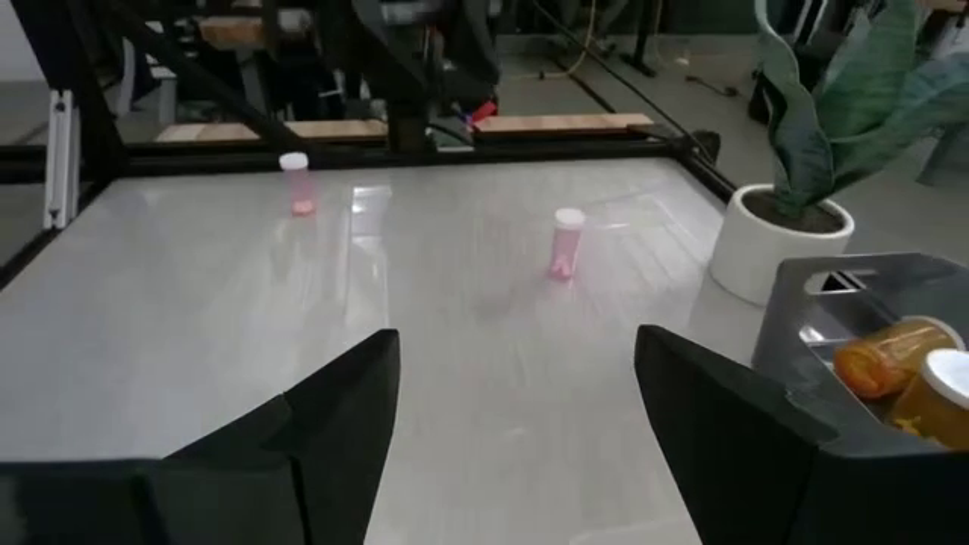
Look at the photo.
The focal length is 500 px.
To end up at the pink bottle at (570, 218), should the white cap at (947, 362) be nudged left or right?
Left.

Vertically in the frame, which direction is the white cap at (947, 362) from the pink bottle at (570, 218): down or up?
Down.

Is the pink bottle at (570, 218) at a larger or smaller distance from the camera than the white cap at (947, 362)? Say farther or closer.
Farther.

